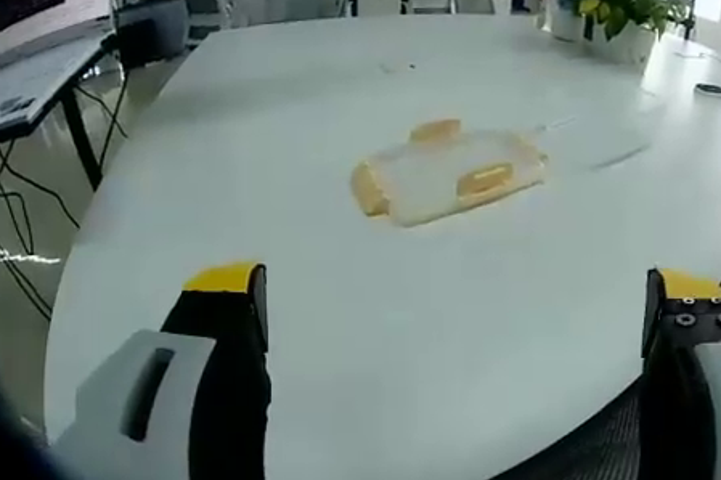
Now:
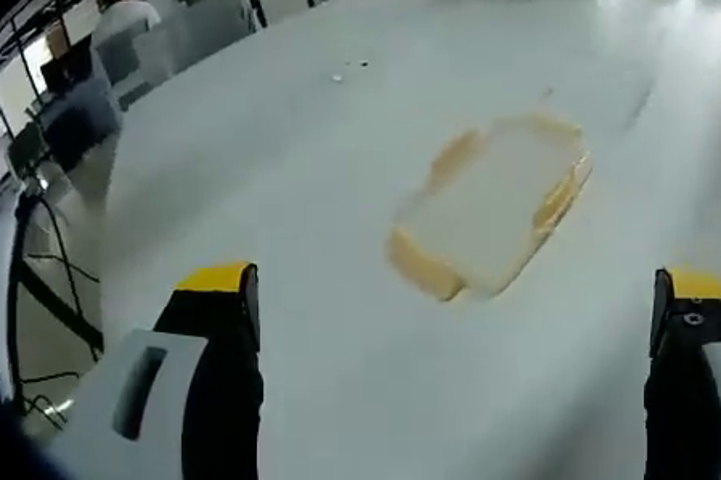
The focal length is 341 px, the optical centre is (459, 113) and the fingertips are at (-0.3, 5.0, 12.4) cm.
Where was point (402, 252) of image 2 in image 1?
[359, 178]
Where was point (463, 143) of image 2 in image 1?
[442, 127]
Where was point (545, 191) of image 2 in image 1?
[477, 168]
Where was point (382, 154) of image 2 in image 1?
[388, 123]
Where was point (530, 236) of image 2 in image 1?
[454, 200]
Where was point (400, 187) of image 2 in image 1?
[384, 142]
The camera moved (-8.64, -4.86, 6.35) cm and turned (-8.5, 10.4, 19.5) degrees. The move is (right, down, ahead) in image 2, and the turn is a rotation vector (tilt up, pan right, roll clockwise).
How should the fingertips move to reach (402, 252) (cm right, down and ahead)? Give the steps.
In image 1: (359, 178)
Lens distortion: small
With the camera's turn undone = (359, 178) rotated by (8.5, -10.4, -19.5) degrees = (313, 171)
Parallax in x = 313 - 402 = -89 px
Pixels from centre = 313 - 459 = -146 px
Depth = (focal length * move right - pixels from centre * move ahead) / parallax = (341 * (-8.64) - (-146) * 6.35) / (-89) = (-2946.24 - (-927.1)) / (-89) = -2019.14 / (-89) = 22.7 cm
Right of the camera ~ -4.1 cm
Down from the camera ~ 10.0 cm
From the fingertips = (right, down, depth) - fingertips = (-4.1, 10.0, 22.7) - (-0.3, 5.0, 12.4) = (-3.8, 5.0, 10.3) cm
Would the fingertips close on that exact spot? no
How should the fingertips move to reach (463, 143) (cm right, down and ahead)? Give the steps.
In image 1: (442, 127)
Lens distortion: small
With the camera's turn undone = (442, 127) rotated by (8.5, -10.4, -19.5) degrees = (377, 93)
Parallax in x = 377 - 463 = -86 px
Pixels from centre = 377 - 459 = -82 px
Depth = (focal length * move right - pixels from centre * move ahead) / parallax = (341 * (-8.64) - (-82) * 6.35) / (-86) = (-2946.24 - (-520.7)) / (-86) = -2425.54 / (-86) = 28.2 cm
Right of the camera = (x - centre x) * depth / focal length = (463 - 459) * 28.2 / 341 = 0.3 cm
Down from the camera = (y - centre y) * depth / focal length = (143 - 113) * 28.2 / 341 = 2.5 cm
From the fingertips = (right, down, depth) - fingertips = (0.3, 2.5, 28.2) - (-0.3, 5.0, 12.4) = (0.6, -2.5, 15.8) cm
Would the fingertips close on that exact spot? no
